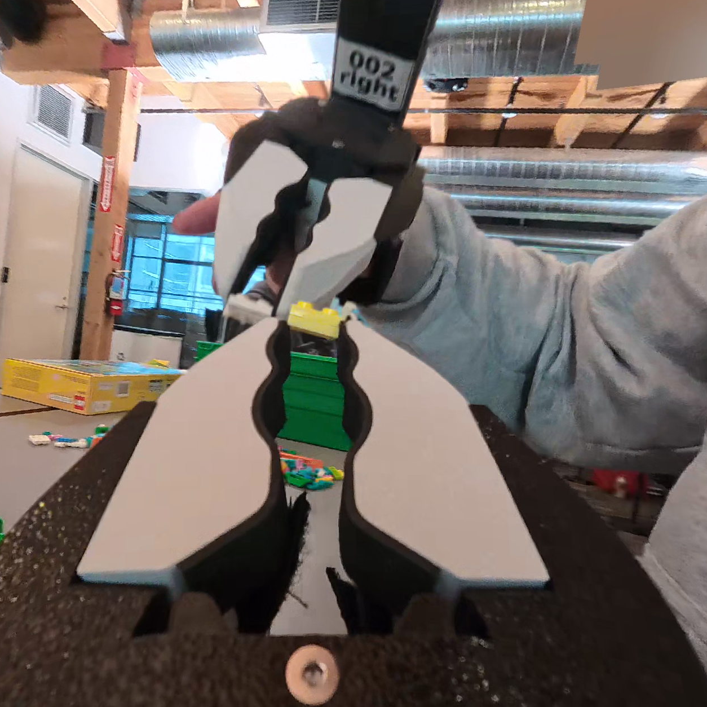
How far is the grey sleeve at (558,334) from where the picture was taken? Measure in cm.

About 34.4 centimeters from the camera.

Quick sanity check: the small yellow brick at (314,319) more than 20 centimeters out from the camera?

No

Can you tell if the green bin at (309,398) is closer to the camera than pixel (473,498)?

No

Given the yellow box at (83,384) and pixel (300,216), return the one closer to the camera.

It looks like pixel (300,216) is nearer.

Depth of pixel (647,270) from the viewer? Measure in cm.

32.3 centimeters, roughly.

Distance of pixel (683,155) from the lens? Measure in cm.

That's 435.7 centimeters.

